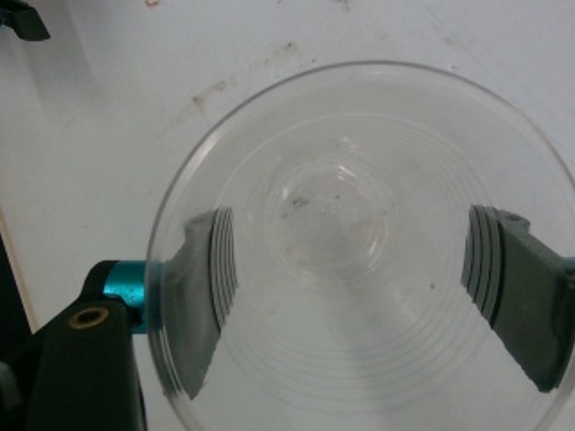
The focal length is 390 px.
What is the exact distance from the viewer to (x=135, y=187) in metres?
0.24

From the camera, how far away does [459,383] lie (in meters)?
0.18

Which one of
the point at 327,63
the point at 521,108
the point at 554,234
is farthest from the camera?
the point at 327,63

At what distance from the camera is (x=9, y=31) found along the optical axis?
295 mm

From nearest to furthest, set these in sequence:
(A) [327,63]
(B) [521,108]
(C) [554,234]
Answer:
(C) [554,234] → (B) [521,108] → (A) [327,63]

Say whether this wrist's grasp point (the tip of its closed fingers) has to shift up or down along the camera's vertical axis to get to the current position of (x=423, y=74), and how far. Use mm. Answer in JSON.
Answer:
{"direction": "up", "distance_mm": 90}

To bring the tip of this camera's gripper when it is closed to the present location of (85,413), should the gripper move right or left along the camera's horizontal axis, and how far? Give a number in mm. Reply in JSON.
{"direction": "left", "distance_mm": 39}

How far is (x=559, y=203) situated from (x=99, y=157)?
26.9 cm

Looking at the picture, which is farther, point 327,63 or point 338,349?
point 327,63

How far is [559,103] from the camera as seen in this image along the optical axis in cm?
21.1

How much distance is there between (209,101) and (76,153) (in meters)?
0.09

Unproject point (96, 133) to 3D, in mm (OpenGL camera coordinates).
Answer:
(-123, 53, -258)

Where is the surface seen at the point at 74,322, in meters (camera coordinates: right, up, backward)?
(-0.034, -0.017, -0.065)

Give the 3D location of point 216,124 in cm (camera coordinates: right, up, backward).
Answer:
(-4.3, 5.6, -24.3)

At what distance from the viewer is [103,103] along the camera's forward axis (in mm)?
264

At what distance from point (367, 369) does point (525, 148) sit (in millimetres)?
147

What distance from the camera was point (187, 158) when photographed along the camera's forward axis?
238 millimetres

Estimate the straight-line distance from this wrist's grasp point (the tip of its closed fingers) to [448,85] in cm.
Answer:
15.9

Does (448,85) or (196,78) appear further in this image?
(196,78)

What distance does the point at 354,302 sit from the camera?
0.20m

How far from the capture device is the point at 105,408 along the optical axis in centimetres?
4.9

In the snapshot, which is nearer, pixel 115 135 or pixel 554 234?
pixel 554 234

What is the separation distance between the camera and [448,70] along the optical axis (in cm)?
22.7

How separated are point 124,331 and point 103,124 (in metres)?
0.23

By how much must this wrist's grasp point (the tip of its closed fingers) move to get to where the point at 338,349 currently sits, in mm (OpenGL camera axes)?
(11, -61, -84)

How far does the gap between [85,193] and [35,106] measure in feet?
0.26

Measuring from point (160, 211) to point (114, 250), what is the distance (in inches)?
1.39
